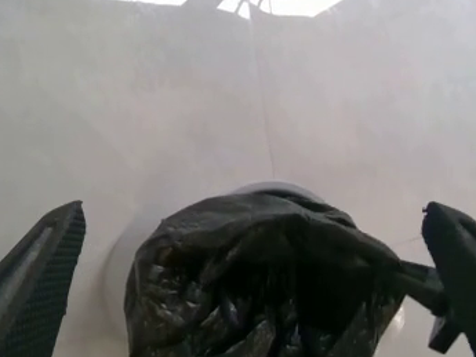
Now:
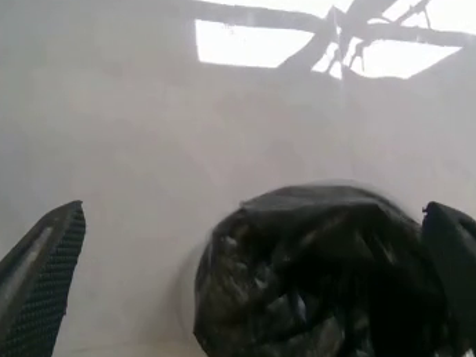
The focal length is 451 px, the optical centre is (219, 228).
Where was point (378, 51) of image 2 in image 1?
out of view
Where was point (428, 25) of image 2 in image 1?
out of view
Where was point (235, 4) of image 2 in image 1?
out of view
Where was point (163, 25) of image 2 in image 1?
out of view
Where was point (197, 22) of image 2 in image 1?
out of view
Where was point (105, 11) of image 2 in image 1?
out of view
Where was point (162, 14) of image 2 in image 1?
out of view
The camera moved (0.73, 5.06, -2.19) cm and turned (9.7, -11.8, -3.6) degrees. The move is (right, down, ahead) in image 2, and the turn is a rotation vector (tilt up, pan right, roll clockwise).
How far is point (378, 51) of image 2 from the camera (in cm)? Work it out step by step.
In image 1: out of view, so can't triangulate
Depth ≈ 70.6 cm
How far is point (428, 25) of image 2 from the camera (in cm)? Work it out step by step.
In image 1: out of view, so can't triangulate
Depth ≈ 73.9 cm
